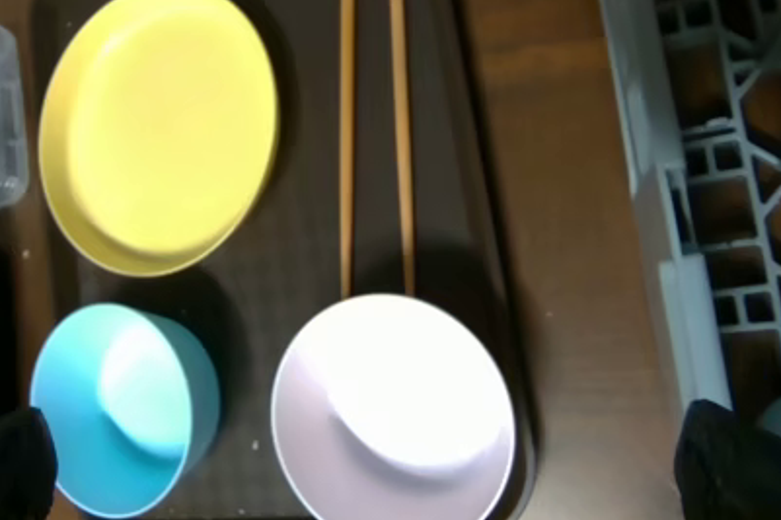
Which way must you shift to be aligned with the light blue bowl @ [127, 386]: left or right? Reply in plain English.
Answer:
Horizontally, the light blue bowl is offset from the gripper to the left.
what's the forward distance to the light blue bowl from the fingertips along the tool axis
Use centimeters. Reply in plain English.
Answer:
The gripper's remaining advance to be level with the light blue bowl is 25.6cm.
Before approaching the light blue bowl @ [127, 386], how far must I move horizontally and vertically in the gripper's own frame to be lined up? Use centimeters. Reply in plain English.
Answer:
Aligning the claw with the light blue bowl @ [127, 386] in gripper coordinates takes 14.8cm to the left and 19.1cm down.
